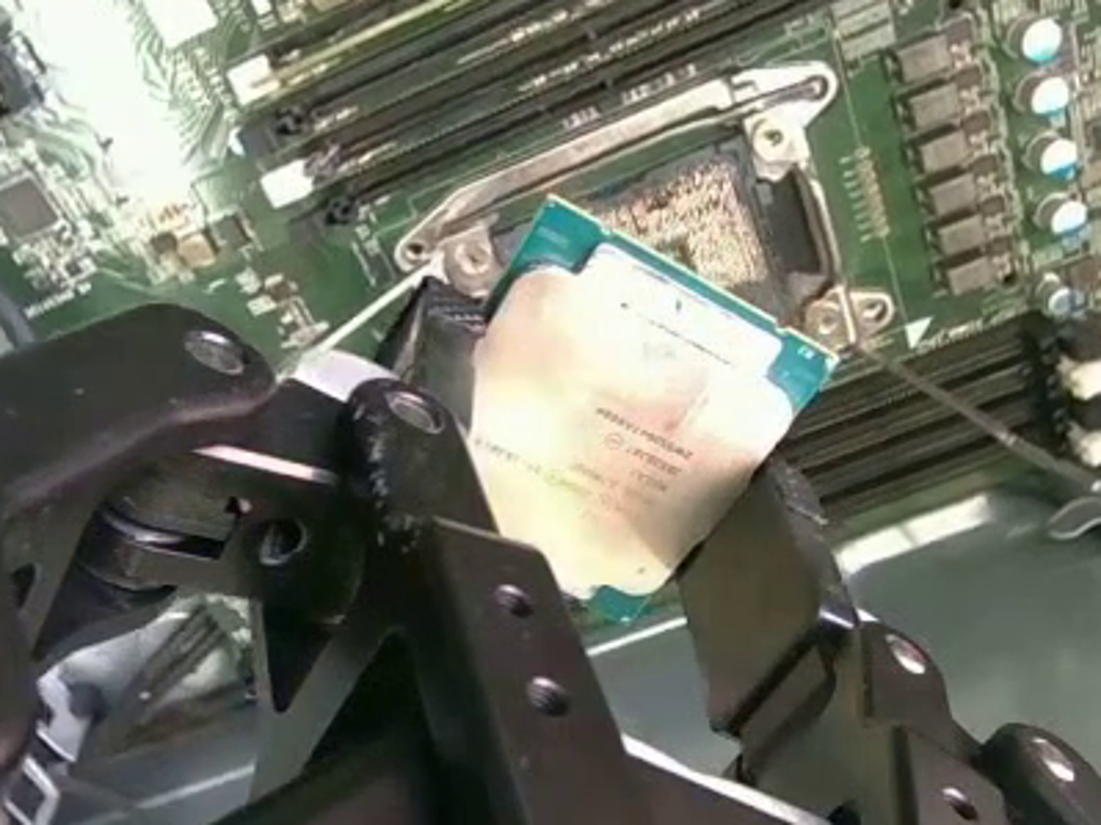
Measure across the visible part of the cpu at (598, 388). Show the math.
Real size: about 4.5 cm
Endpoints: (490, 298), (734, 502)
Size in the image = sqrt((734 - 490)^2 + (502 - 298)^2) = 318 px
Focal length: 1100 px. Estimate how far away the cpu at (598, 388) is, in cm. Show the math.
Distance = focal length * real size / size in the image = 1100 * 4.5 / 318 = 15.6 cm
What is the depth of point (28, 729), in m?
0.065
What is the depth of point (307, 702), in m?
0.102
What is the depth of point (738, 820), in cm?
9.1
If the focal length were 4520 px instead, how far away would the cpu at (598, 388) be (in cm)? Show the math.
Distance = focal length * real size / size in the image = 4520 * 4.5 / 318 = 64.0 cm
